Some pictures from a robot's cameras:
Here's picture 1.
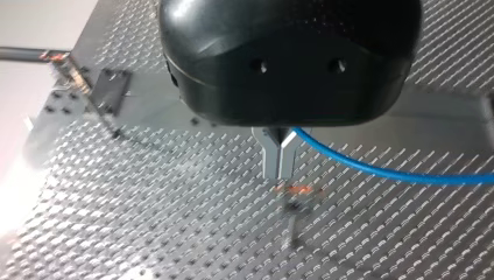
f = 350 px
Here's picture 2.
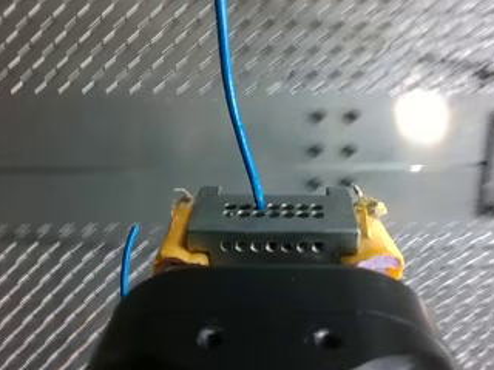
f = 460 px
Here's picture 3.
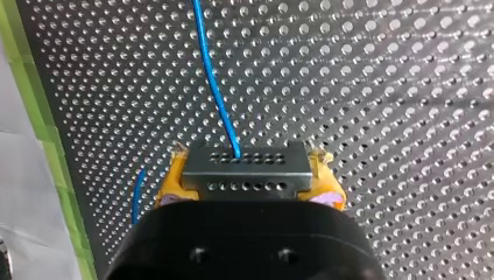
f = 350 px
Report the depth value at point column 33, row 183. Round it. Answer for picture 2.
18 inches

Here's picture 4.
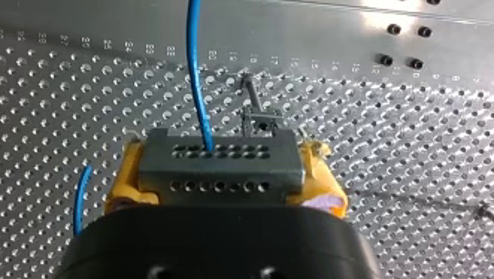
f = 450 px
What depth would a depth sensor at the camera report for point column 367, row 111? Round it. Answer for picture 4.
19 inches

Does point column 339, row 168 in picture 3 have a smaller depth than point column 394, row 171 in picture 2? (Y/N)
Y

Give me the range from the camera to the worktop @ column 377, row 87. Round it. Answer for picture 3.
13 inches

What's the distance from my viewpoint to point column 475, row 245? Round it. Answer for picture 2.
18 inches

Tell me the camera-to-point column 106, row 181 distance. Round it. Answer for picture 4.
20 inches

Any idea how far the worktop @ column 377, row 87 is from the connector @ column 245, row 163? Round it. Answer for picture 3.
10 inches

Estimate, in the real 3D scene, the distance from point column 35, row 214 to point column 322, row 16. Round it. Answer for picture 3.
24 inches

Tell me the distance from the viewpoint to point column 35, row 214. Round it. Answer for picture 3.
26 inches

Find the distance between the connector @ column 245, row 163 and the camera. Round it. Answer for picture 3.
5 inches

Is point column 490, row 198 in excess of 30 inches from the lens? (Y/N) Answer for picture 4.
N

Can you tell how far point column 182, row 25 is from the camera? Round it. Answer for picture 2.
17 inches

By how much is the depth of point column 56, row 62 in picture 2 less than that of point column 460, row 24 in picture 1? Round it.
8 inches

